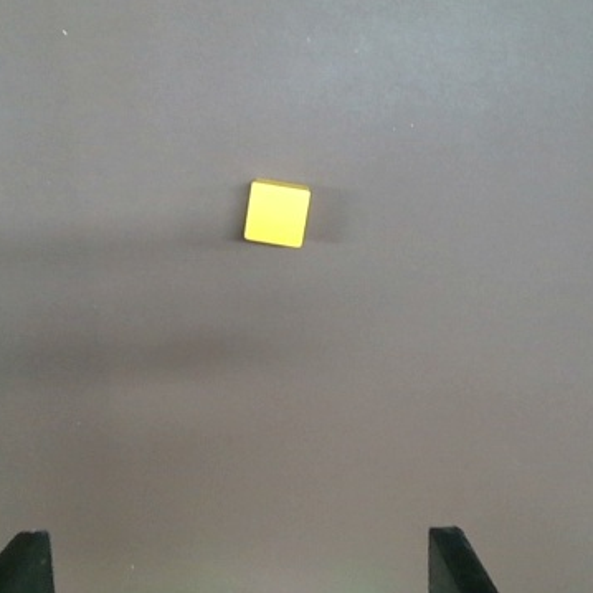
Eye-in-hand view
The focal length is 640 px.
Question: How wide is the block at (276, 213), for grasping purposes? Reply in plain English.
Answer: The estimated width of the block at (276, 213) is 49 mm.

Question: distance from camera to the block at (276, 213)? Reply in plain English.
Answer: Looking through the camera, the block at (276, 213) is about 548 mm away.

